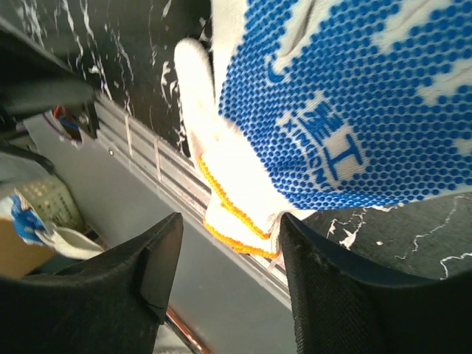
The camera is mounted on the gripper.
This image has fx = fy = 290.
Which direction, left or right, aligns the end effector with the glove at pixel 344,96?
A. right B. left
A

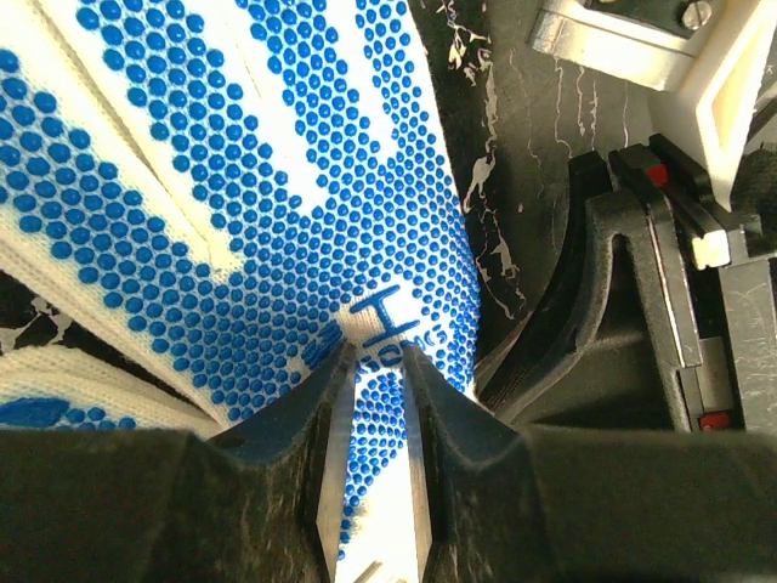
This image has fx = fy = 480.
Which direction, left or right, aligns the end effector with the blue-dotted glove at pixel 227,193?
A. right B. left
B

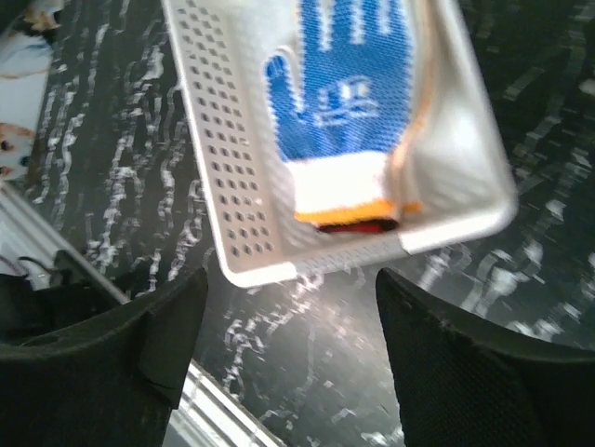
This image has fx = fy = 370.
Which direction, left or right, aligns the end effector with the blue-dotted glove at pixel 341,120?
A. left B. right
B

